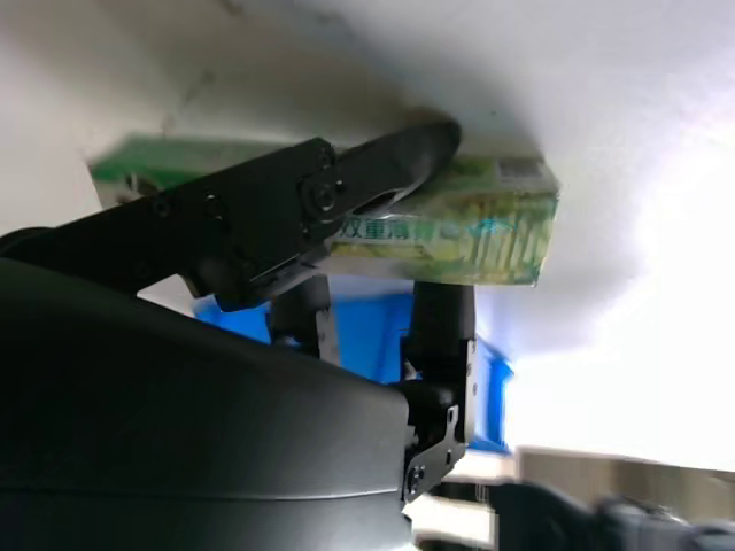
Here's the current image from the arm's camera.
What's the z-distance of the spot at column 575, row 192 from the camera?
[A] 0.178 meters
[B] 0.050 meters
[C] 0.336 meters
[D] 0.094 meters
[A]
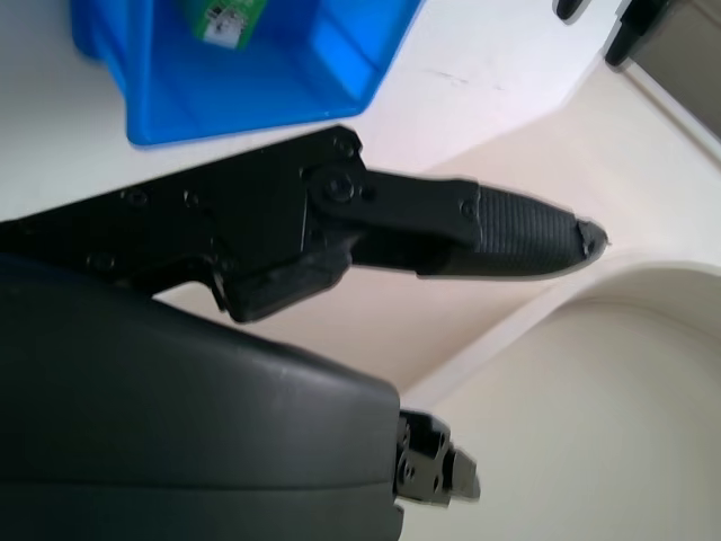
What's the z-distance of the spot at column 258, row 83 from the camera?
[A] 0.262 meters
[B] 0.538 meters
[A]
